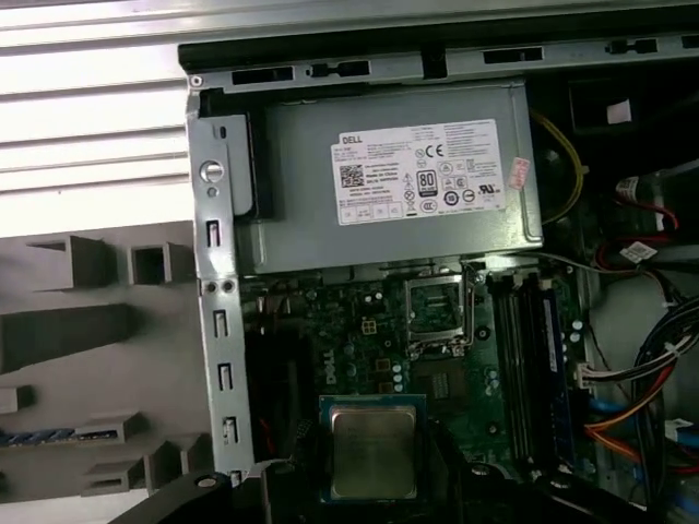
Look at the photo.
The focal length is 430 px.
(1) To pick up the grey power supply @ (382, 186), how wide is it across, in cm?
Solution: Approximately 7.7 cm
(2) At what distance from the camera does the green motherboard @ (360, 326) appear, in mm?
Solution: Approximately 337 mm
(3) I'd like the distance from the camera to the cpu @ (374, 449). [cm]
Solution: Approximately 14.5 cm
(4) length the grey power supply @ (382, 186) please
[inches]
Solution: Approximately 5.4 in
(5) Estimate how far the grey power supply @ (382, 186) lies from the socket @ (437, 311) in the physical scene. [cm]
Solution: Approximately 16.7 cm
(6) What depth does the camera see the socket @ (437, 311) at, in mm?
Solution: Approximately 339 mm
